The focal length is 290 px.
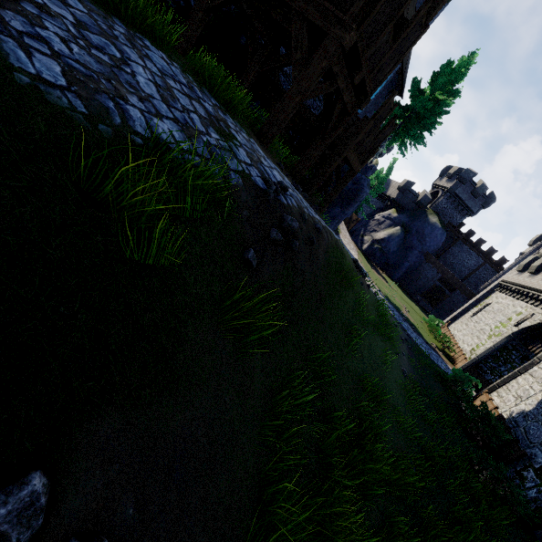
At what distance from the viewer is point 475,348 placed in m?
23.6

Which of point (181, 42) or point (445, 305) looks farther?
point (445, 305)

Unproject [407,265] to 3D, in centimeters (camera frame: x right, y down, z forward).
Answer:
(1904, -67, 4095)

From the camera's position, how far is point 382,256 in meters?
40.1

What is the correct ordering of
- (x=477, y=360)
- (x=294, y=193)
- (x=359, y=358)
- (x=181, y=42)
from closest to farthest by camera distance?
(x=294, y=193)
(x=359, y=358)
(x=181, y=42)
(x=477, y=360)

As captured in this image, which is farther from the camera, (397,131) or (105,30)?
(397,131)

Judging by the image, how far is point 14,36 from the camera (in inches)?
86.7

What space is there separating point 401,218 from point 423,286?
1009 cm

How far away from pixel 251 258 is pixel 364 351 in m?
5.42

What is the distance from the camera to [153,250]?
200cm

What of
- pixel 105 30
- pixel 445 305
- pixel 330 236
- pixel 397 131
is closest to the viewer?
pixel 105 30

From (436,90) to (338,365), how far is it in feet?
94.2

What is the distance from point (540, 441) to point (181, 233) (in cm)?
1722

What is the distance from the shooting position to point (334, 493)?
3600 millimetres

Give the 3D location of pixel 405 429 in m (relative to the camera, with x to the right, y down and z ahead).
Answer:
(3.47, 4.10, 7.48)

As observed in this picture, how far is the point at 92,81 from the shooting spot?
2594 millimetres

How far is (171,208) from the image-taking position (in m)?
2.53

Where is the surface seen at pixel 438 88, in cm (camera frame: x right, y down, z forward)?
(1396, -1526, 2480)

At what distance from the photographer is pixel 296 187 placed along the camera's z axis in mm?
7651

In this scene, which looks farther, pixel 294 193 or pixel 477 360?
pixel 477 360

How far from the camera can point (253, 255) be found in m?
3.69

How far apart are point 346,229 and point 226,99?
111 feet

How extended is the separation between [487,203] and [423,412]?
43.0 m
